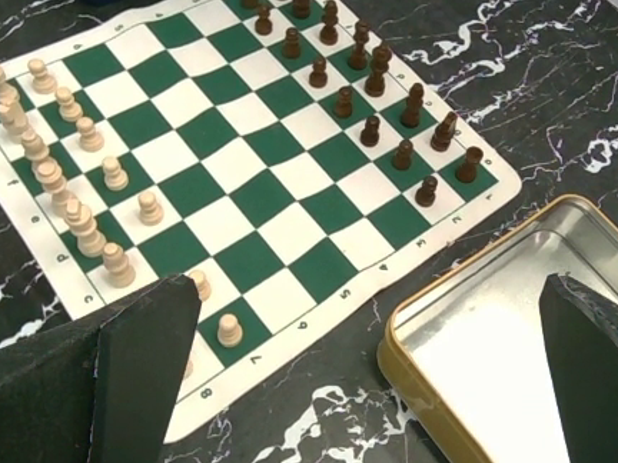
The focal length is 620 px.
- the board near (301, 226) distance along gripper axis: 20.6 centimetres
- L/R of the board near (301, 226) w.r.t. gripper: left
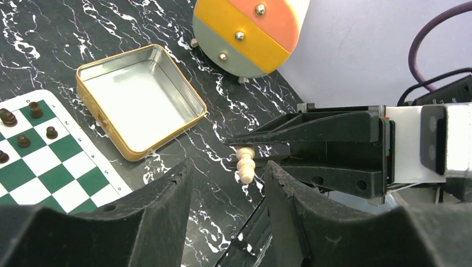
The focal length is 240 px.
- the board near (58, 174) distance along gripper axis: 11.1 centimetres
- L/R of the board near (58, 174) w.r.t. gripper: left
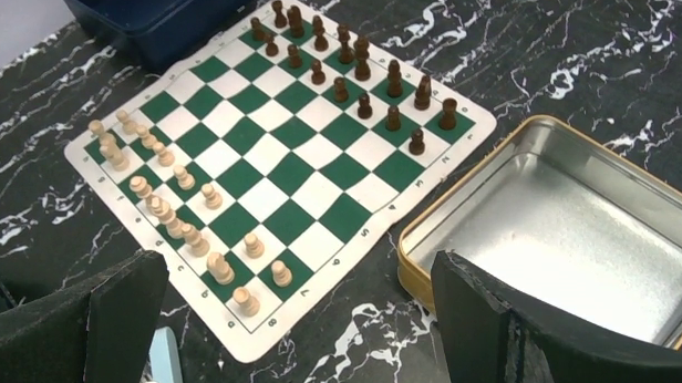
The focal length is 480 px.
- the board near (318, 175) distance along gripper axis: 23.9 centimetres
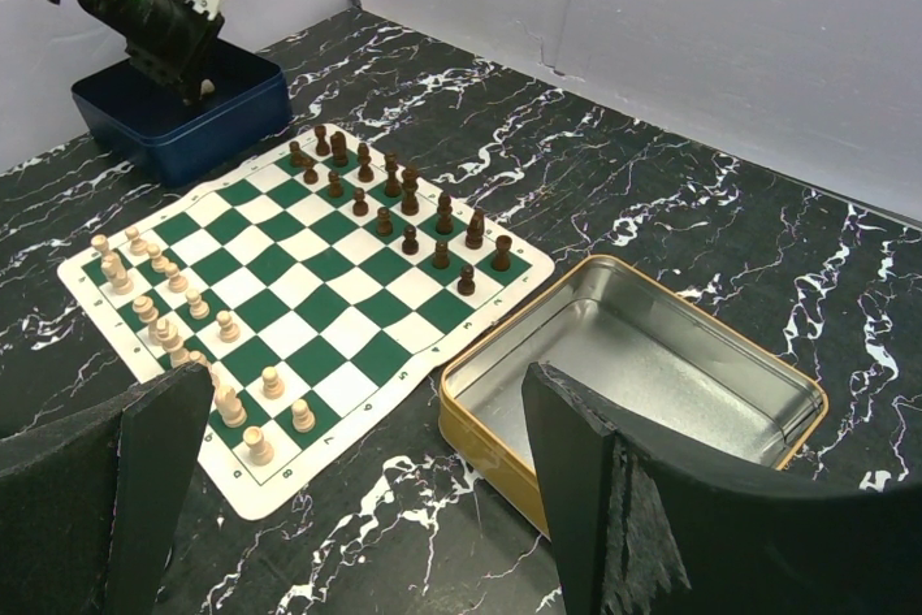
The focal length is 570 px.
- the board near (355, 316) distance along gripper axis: 21.7 centimetres
